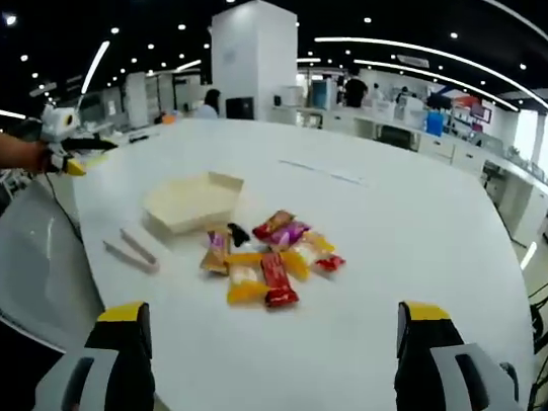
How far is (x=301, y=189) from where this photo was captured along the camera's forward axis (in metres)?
0.49

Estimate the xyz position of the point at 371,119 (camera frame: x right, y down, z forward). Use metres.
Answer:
(1.078, -0.960, 2.086)

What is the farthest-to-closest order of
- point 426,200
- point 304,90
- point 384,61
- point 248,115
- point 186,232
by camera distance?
1. point 384,61
2. point 248,115
3. point 304,90
4. point 426,200
5. point 186,232

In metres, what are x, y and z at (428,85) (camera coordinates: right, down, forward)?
(4.687, -3.699, 4.487)

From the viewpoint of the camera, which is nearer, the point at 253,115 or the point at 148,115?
the point at 253,115

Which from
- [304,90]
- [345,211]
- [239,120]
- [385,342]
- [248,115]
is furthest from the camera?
[248,115]

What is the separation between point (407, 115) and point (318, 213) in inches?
91.27

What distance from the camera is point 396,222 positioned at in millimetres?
379

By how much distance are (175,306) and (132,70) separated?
6.82m

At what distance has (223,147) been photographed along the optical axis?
2.724ft

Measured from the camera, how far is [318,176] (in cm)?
56.4

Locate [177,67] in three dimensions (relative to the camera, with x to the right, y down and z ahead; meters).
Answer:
(-2.833, -4.121, 4.936)

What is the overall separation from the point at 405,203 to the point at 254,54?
3121 mm

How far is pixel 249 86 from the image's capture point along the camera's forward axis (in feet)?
9.32

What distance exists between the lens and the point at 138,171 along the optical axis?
632mm

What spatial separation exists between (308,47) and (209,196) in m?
6.46

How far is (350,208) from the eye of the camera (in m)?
0.42

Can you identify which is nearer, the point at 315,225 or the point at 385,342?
the point at 385,342

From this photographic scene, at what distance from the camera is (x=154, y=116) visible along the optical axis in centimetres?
532.1

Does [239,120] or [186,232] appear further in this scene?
[239,120]

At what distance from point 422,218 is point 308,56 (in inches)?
274.08

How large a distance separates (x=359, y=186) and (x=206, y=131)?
39.16 inches

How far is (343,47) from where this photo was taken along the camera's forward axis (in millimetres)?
4713
